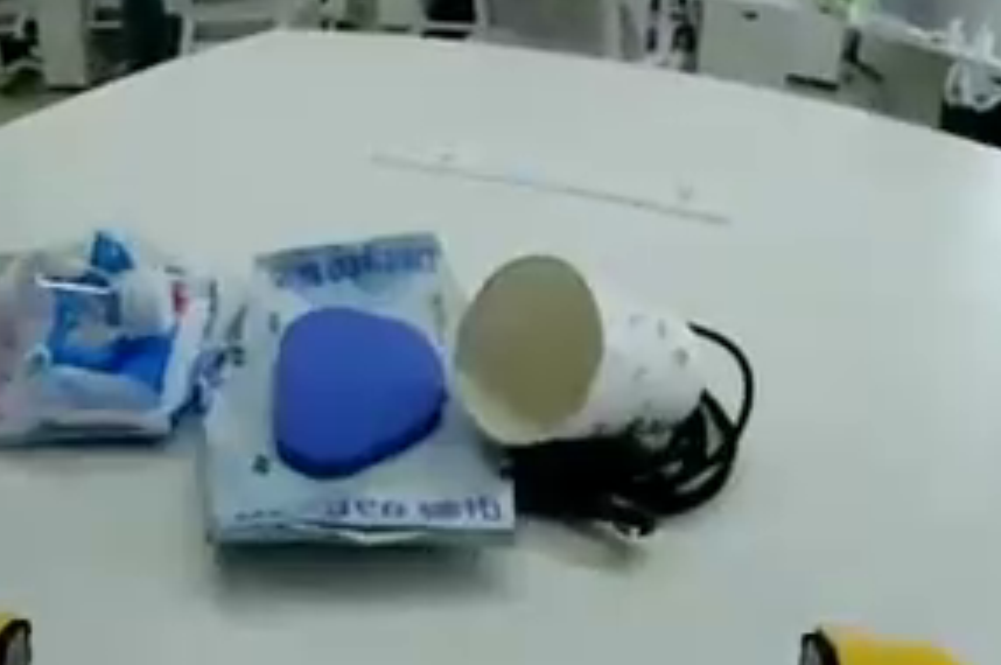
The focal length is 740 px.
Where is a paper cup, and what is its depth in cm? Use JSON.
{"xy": [561, 358], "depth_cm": 24.8}
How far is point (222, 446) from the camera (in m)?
0.279
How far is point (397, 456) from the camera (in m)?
0.281
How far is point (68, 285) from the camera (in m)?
0.313
